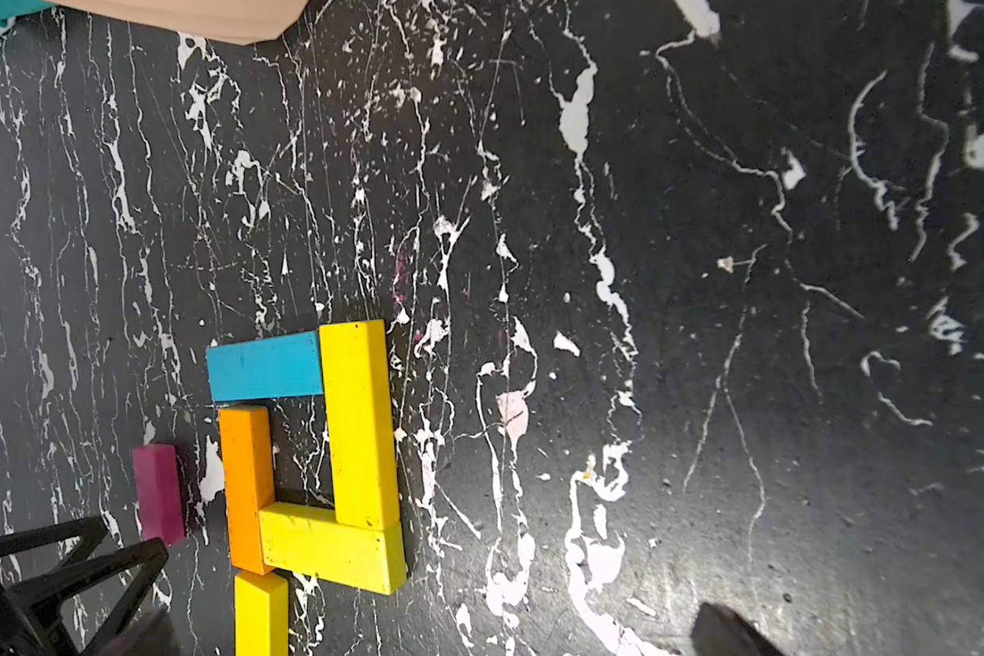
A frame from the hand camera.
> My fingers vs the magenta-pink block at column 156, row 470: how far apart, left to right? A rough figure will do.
left 0.19 m
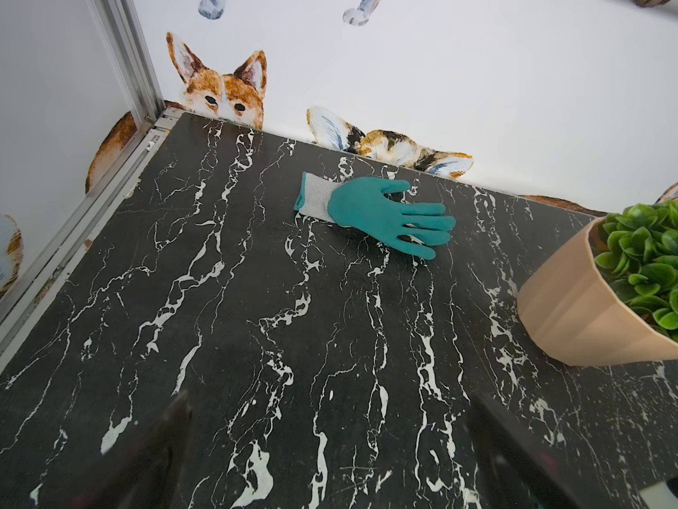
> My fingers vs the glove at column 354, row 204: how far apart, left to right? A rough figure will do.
right 0.03 m
